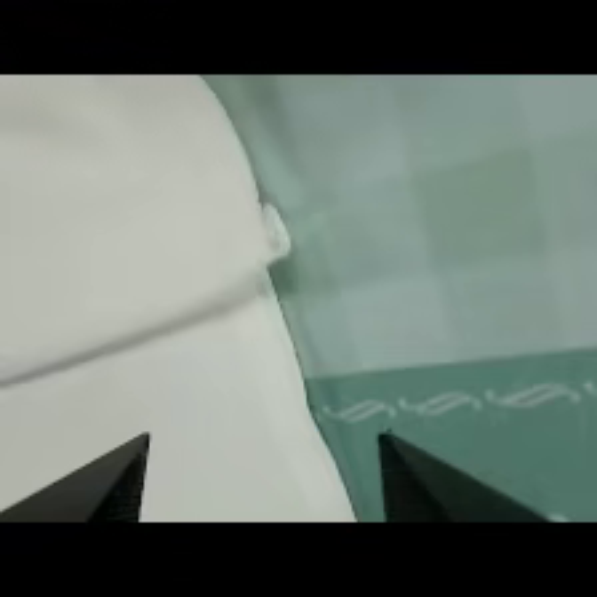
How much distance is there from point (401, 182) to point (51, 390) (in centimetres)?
23.6

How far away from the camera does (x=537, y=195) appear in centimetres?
21.6

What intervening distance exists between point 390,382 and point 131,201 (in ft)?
0.477

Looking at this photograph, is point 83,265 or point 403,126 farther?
point 83,265

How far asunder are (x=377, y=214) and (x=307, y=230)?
30mm

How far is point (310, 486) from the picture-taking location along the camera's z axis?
0.315 meters

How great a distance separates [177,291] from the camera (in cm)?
29.6

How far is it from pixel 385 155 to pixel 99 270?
0.154 m

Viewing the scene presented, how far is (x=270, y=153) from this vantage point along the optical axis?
25.0 centimetres

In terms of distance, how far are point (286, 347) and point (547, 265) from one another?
11.5 centimetres

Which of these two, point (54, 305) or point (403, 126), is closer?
point (403, 126)

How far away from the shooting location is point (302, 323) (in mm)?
276

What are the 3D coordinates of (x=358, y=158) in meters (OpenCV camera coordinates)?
(0.038, -0.067, 0.235)

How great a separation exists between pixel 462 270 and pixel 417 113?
62 mm

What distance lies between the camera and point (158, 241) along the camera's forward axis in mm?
289

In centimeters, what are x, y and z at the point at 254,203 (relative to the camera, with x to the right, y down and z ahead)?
(-0.2, -5.5, 26.2)

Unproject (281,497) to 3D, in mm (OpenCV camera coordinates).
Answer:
(12, 88, 326)

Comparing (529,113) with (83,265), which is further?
(83,265)

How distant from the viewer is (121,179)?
0.284 meters

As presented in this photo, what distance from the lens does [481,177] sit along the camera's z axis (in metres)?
0.221

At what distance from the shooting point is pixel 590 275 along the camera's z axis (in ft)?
0.721
